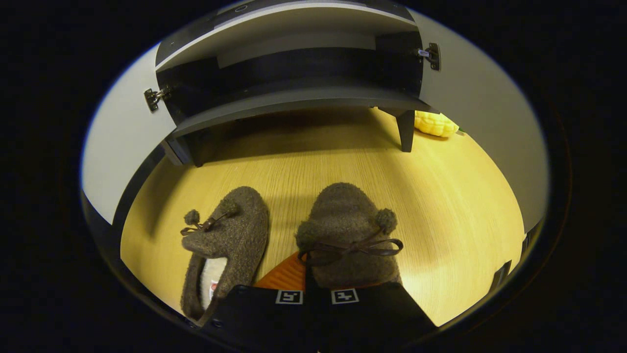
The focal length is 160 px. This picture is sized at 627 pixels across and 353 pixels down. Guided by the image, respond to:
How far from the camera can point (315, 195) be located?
22.8 cm

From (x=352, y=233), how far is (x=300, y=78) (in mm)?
466

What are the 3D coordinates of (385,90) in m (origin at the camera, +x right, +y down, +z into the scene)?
(0.133, -0.190, 0.227)

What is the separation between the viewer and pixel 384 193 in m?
0.217

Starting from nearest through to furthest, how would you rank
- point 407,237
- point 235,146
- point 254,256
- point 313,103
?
point 254,256 < point 407,237 < point 313,103 < point 235,146

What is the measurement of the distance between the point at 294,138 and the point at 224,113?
169 mm

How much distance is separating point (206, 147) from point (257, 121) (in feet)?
0.595

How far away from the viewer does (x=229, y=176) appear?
278 mm

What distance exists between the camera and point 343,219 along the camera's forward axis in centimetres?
13.1

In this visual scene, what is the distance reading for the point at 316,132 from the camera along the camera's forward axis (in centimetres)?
35.1

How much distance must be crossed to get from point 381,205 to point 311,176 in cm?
12.1

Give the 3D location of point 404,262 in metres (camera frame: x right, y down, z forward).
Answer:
(0.109, 0.112, 0.142)

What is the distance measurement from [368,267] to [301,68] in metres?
0.556

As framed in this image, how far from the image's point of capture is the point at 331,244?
0.111 meters

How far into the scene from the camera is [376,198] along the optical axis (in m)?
0.212

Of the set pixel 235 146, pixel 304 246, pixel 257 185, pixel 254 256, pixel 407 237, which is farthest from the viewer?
pixel 235 146

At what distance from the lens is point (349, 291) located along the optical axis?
0.065m

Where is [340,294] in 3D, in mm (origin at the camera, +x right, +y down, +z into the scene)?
(14, 71, 64)

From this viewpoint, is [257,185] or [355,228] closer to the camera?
[355,228]

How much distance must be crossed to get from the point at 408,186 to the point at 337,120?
26.4cm

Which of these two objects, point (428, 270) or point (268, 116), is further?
point (268, 116)

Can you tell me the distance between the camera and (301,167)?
0.272 m

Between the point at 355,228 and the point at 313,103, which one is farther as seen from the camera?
the point at 313,103
